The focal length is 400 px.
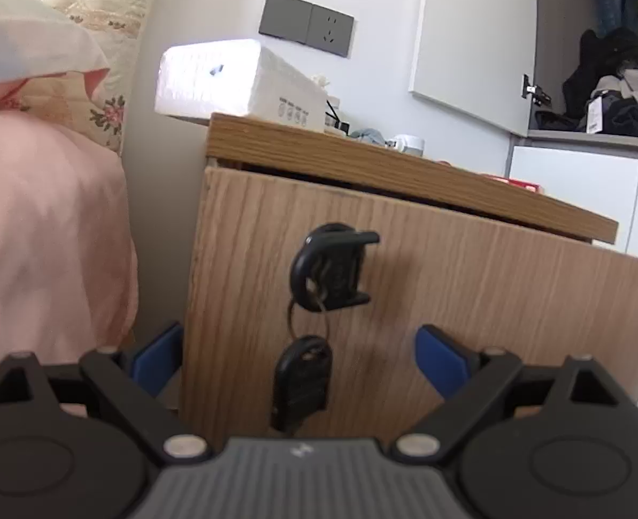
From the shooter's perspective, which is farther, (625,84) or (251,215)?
(625,84)

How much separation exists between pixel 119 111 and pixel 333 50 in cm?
40.5

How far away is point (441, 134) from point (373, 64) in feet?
0.708

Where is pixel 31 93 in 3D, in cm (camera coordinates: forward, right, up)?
(37.4, -36.9, 20.8)

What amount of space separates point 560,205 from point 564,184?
55.2cm

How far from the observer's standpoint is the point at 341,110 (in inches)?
27.62

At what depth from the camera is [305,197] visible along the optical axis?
123mm

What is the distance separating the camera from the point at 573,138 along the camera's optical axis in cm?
70.9

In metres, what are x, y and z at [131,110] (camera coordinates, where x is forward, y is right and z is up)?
(0.562, -0.306, 0.240)

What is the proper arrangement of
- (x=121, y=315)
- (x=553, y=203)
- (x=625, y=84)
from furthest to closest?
(x=625, y=84) > (x=121, y=315) > (x=553, y=203)

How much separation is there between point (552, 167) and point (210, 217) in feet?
2.843

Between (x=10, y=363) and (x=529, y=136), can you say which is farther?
(x=529, y=136)

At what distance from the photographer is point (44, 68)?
22.2 centimetres

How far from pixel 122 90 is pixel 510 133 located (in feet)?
2.795

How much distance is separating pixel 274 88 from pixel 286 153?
0.076 metres

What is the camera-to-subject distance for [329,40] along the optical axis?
0.650 m

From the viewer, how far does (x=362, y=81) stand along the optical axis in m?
0.698

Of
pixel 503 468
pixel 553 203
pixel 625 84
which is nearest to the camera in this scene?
pixel 503 468

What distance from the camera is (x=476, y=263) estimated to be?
14.9cm

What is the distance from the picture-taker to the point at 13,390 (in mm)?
69

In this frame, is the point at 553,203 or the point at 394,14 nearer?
the point at 553,203

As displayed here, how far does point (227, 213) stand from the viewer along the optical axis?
0.382 feet

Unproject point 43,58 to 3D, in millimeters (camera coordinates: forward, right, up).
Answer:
(219, -211, 151)
